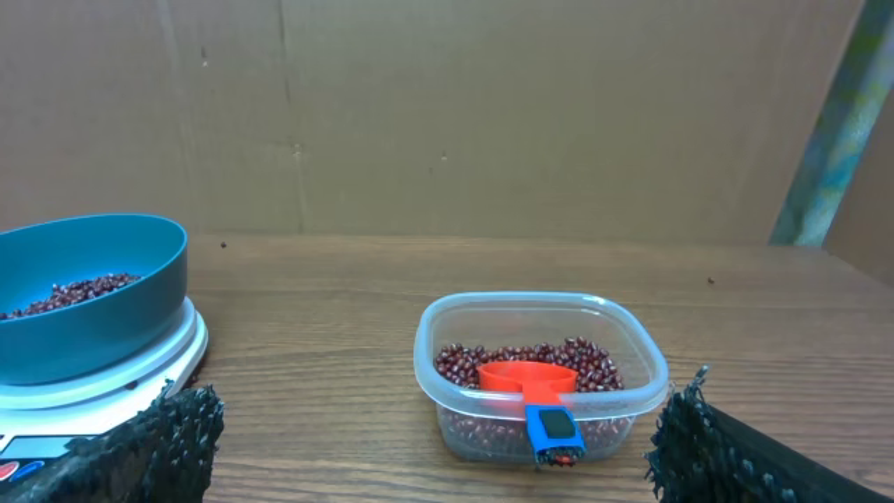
Q1. what sideways move puts the gripper in line with the blue bowl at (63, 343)? Use inches.
A1. 9.3 inches to the left

Q2. how far ahead of the gripper tips is the blue bowl along its axis
Use inches.
A2. Around 6.1 inches

Q3. how far are the fingertips from the orange scoop? Use inches.
A3. Around 7.1 inches

Q4. How far is it from the fingertips to the white scale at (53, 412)? Use inches.
A4. Around 13.0 inches

